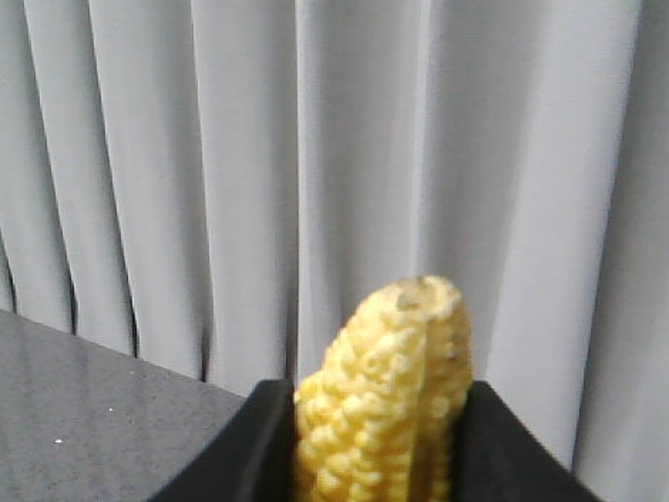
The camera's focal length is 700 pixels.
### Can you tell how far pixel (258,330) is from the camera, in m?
0.859 m

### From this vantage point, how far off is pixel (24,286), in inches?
43.3 in

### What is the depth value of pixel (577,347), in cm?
63.6 cm

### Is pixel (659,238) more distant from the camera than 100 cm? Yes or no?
No

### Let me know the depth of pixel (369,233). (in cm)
73.8 cm

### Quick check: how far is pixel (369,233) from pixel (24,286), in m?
0.623 m

